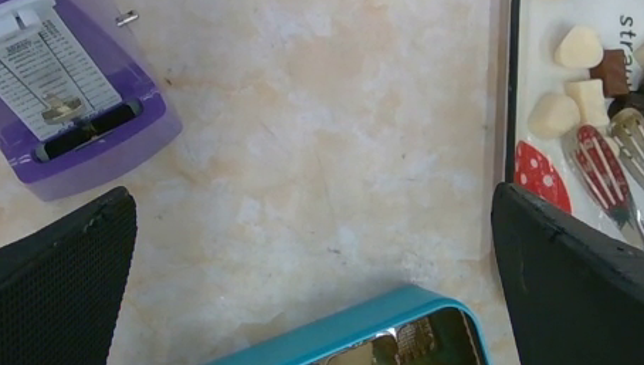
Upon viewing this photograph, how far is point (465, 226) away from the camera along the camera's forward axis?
16.54 inches

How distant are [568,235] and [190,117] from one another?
300mm

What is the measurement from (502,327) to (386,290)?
0.087 m

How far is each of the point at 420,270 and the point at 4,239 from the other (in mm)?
255

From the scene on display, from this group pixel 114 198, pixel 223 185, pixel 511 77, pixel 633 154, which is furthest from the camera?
pixel 633 154

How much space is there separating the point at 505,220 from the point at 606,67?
0.346 metres

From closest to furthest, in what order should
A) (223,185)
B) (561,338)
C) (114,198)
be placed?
(561,338)
(114,198)
(223,185)

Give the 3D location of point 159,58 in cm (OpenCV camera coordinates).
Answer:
(-10.1, -7.7, 37.4)

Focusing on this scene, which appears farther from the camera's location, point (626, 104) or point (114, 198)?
point (626, 104)

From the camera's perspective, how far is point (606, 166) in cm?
43.8

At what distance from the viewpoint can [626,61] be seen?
44.9cm

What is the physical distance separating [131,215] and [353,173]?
0.263 m

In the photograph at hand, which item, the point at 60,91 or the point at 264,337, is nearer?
the point at 60,91

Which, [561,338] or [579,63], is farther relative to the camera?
[579,63]

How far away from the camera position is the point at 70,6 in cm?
19.4

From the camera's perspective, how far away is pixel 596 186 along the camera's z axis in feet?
1.439

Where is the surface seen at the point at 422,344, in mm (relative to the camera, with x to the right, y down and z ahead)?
(61, 98, 389)

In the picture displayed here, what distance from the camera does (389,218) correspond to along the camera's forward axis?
408 mm

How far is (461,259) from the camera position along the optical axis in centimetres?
41.9

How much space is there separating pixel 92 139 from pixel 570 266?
0.256 metres

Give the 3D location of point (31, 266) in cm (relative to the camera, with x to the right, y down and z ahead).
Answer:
(-4.5, 1.3, 9.6)

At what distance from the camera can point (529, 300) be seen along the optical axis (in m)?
0.126

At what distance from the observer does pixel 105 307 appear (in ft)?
0.426
